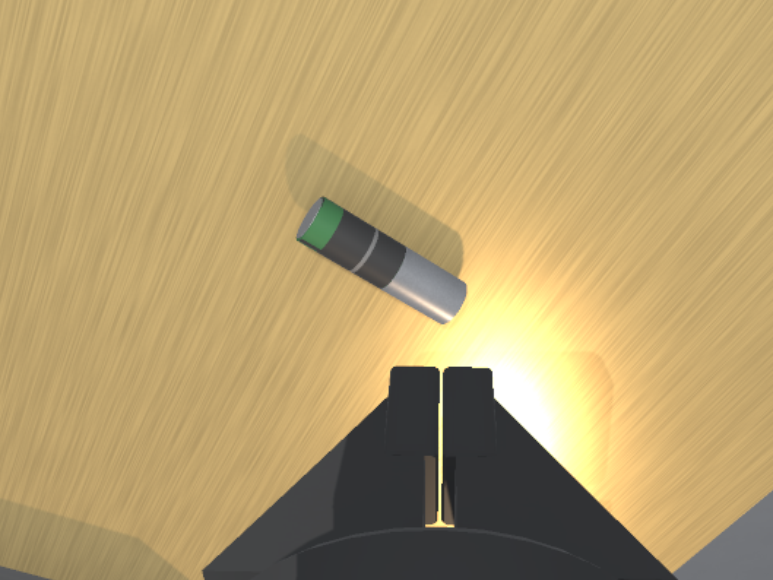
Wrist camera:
1. Out of the battery and point column 624, row 50, which is closer to the end effector? Answer in a sentence.
Comparing distances from the fingertips to the battery and to point column 624, row 50, the shorter one belongs to the battery.
2. Out of point column 520, row 16 and point column 189, row 311, which is closer to the end effector? Answer in a sentence.
Comparing distances from the fingertips to point column 520, row 16 and to point column 189, row 311, the shorter one belongs to point column 520, row 16.
